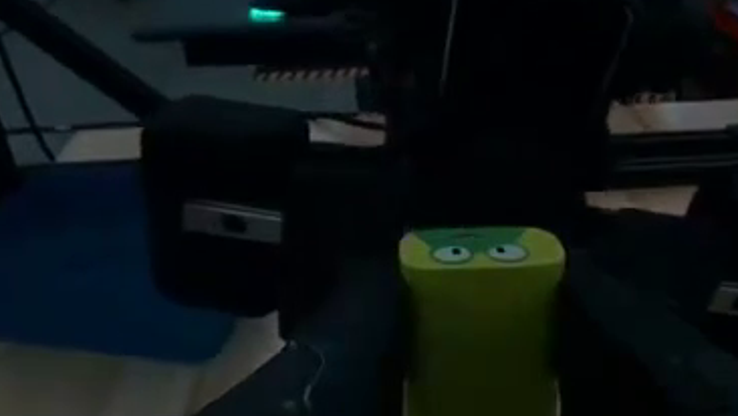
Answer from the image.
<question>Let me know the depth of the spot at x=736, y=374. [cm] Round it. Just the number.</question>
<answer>6</answer>
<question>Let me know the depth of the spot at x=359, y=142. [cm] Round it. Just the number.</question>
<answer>66</answer>
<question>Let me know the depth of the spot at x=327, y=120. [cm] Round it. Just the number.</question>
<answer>71</answer>
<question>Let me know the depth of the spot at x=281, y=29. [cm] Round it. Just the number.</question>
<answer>83</answer>
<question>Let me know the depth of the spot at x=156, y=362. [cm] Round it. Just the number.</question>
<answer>44</answer>
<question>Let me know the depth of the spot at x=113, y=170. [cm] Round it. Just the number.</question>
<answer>53</answer>
